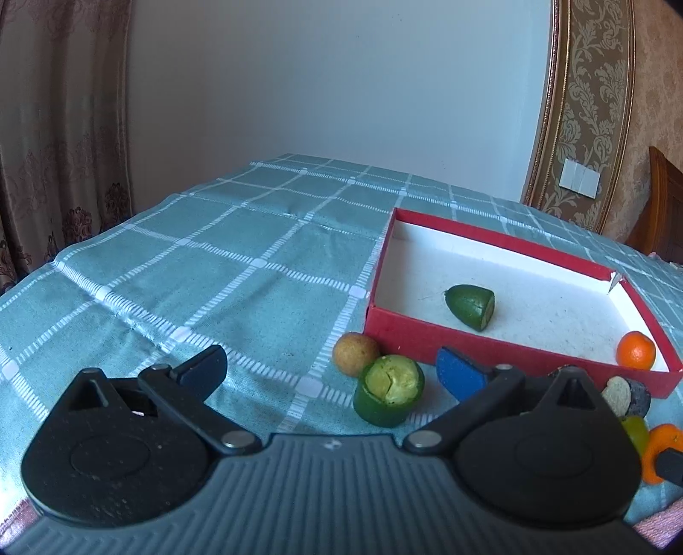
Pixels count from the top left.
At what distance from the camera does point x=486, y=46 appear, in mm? 637mm
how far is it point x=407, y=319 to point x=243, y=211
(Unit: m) 0.266m
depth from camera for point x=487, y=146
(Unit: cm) 78.0cm
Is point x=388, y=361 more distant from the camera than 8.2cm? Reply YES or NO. YES
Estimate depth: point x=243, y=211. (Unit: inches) 14.7in
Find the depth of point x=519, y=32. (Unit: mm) 589mm
